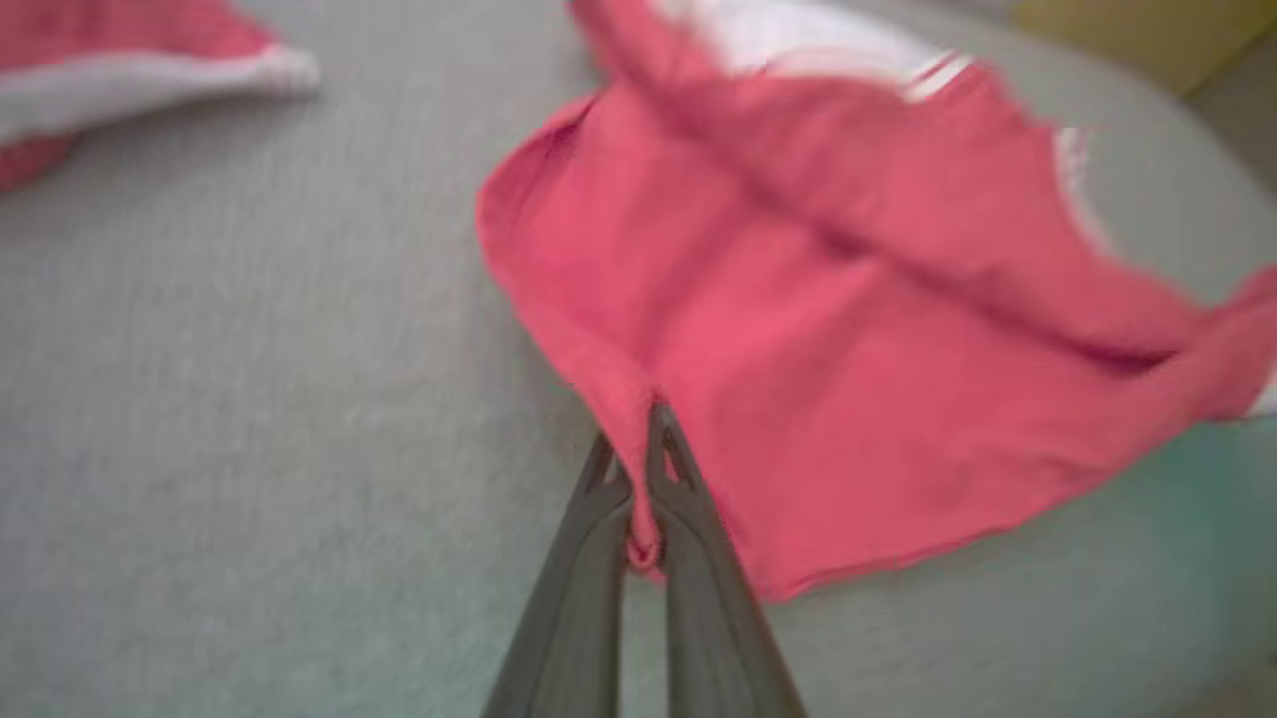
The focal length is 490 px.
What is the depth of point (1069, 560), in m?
0.180
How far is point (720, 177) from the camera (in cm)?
17.5
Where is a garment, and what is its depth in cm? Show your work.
Location: (795, 247)
Edge pixels: (563, 110), (1093, 487)
Span in the image = sqrt((1093 - 563)^2 + (487 - 110)^2) = 650 px
True span ≈ 23.5 cm
Depth = focal length * true span / span in the image = 490 * 23.5 / 650 = 17.7 cm
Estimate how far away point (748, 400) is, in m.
0.155
